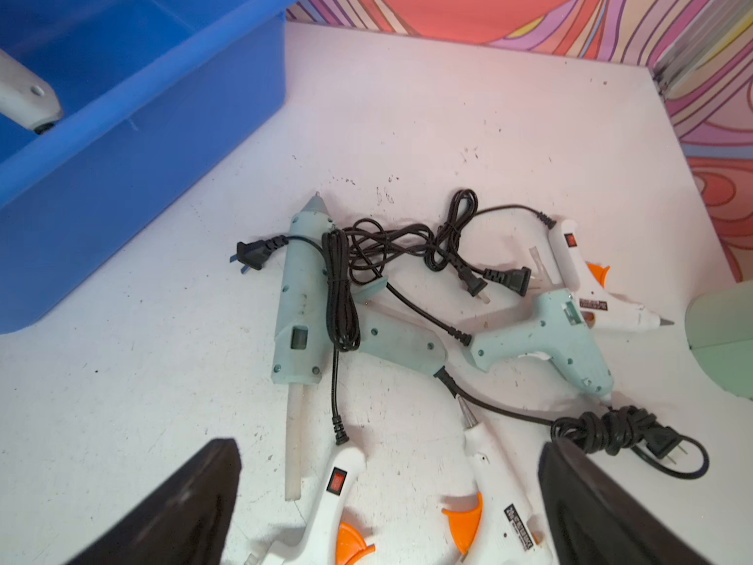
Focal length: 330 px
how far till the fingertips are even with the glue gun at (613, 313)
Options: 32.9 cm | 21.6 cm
21.6 cm
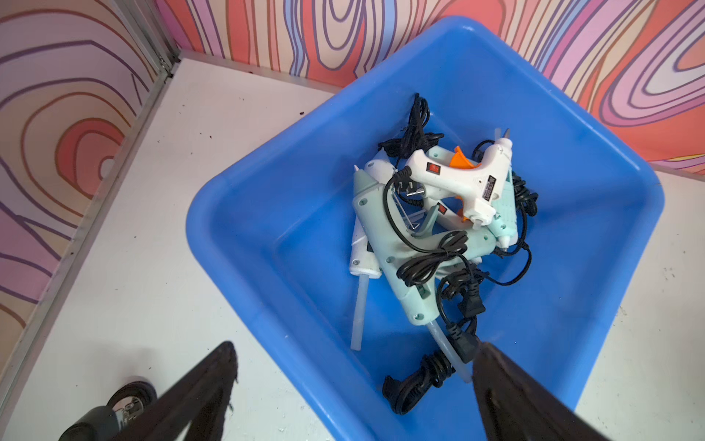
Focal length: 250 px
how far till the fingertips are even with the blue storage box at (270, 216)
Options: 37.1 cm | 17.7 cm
17.7 cm
